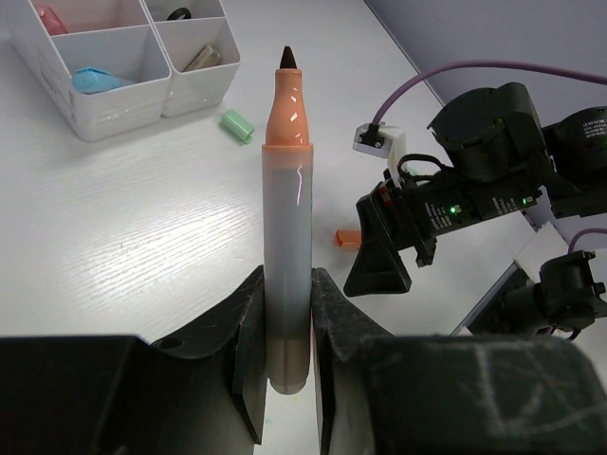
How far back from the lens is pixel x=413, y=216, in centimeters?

36.1 cm

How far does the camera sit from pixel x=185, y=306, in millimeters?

355 mm

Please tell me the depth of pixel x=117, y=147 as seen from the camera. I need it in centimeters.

38.8 cm

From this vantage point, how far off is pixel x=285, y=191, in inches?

4.0 in

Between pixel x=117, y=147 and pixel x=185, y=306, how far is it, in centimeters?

18.4 cm

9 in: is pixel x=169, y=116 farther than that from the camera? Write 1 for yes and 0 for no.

1

